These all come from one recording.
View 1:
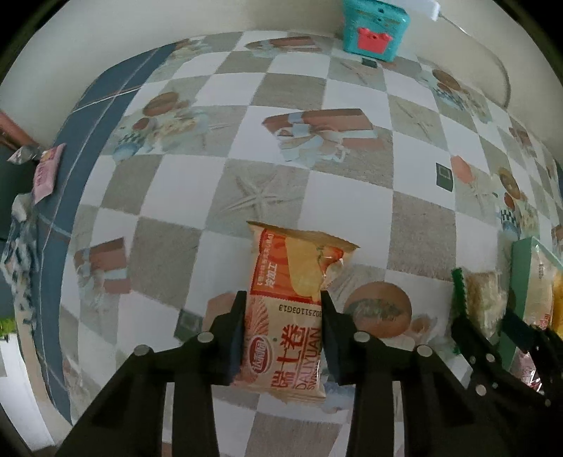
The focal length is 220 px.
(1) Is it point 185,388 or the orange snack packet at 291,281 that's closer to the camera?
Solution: Between point 185,388 and the orange snack packet at 291,281, the one that comes first in depth is point 185,388.
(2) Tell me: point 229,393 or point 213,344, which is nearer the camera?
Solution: Out of point 229,393 and point 213,344, closest to the camera is point 213,344.
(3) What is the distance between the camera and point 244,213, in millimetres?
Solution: The estimated depth of point 244,213 from the camera is 151 mm.
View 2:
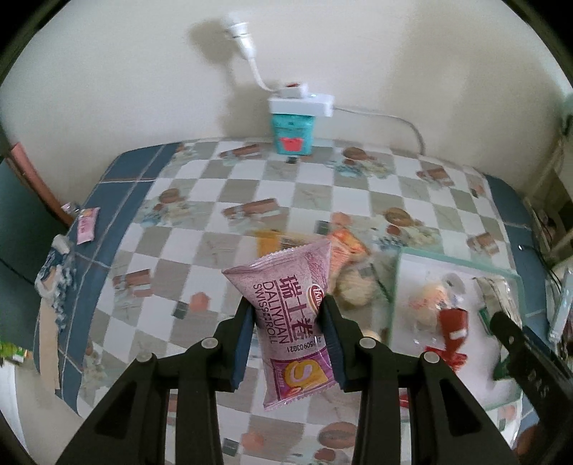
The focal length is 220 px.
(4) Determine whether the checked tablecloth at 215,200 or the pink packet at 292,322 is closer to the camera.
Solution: Of the checked tablecloth at 215,200 and the pink packet at 292,322, the lower depth value goes to the pink packet.
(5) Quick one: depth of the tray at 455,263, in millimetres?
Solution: The tray at 455,263 appears at a camera distance of 267 mm.
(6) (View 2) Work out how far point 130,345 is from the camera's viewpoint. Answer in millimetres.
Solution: From where the picture was taken, point 130,345 is about 248 mm away.
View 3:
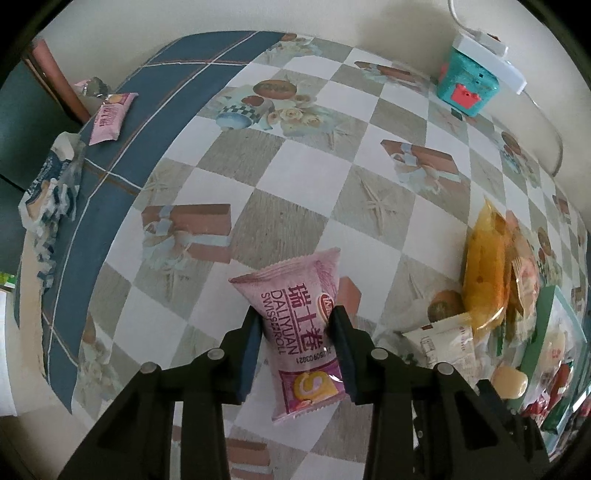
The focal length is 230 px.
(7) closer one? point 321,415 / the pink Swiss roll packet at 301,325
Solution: In the comparison between point 321,415 and the pink Swiss roll packet at 301,325, the closer to the camera is the pink Swiss roll packet at 301,325.
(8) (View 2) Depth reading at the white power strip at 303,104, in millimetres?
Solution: The estimated depth of the white power strip at 303,104 from the camera is 330 mm.
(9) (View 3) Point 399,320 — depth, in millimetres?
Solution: Point 399,320 is at a depth of 160 mm.
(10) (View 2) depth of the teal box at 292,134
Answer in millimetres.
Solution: The teal box at 292,134 appears at a camera distance of 378 mm.
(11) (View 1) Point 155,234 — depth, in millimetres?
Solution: From the lens, point 155,234 is about 152 mm away.
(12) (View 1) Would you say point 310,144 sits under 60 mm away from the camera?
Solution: nope
